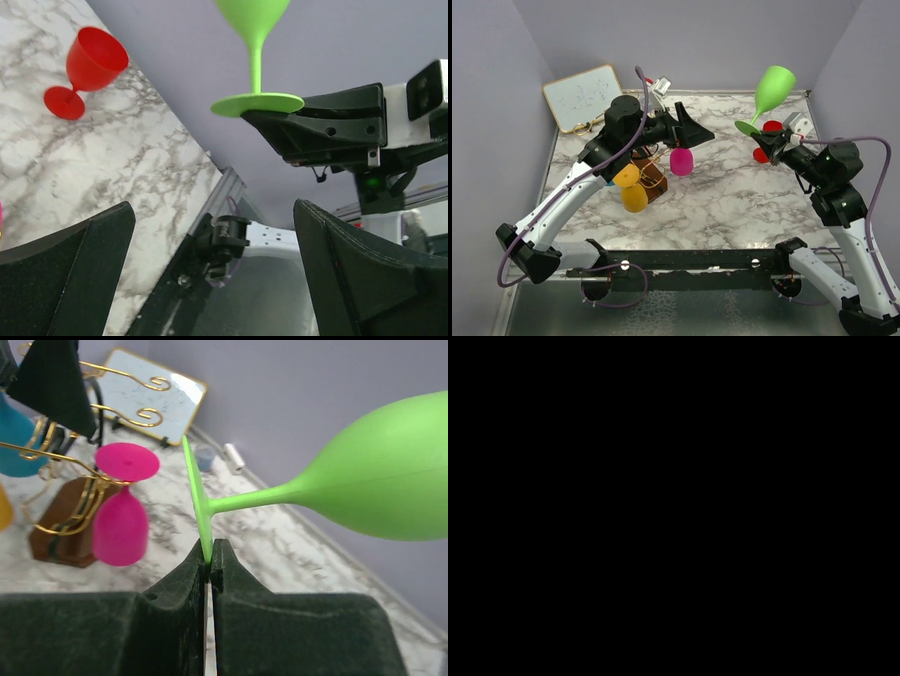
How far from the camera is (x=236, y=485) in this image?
0.768 meters

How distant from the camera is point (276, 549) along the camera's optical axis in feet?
2.171

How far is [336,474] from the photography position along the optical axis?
132mm

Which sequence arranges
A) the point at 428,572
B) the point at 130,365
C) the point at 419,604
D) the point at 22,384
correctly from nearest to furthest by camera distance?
the point at 22,384 < the point at 428,572 < the point at 419,604 < the point at 130,365

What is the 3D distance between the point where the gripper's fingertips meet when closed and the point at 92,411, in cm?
15.1

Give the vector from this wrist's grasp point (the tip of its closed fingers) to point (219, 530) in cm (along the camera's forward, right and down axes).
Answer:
(50.0, -0.7, 3.0)

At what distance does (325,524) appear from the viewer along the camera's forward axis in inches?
29.09

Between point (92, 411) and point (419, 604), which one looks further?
point (419, 604)

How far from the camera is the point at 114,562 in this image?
40.0 cm

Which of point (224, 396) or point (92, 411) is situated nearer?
point (92, 411)

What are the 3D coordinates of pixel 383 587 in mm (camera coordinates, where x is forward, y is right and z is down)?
(681, 394, 195)

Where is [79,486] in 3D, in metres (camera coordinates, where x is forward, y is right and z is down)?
(0.599, -0.319, -0.050)

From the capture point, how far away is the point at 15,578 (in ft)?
1.505

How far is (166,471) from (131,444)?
375 millimetres

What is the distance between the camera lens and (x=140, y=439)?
775 mm

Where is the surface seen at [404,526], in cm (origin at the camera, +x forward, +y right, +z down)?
(13.0, 8.5, 0.9)

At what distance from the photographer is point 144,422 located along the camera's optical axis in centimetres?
77.0

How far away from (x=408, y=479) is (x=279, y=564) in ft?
1.756

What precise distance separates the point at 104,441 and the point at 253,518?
17.49 inches

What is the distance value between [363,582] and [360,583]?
0.014m

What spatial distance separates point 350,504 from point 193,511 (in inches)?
21.56

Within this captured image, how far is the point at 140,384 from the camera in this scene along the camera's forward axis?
0.787m

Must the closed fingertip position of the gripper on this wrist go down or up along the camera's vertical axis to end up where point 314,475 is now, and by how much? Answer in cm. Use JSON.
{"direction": "up", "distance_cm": 3.5}

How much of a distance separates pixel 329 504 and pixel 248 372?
0.657 m

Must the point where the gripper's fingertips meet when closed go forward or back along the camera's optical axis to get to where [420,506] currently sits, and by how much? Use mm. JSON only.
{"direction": "back", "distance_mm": 28}

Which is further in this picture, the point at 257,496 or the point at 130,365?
the point at 130,365

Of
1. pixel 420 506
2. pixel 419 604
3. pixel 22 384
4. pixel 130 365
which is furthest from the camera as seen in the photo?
pixel 130 365
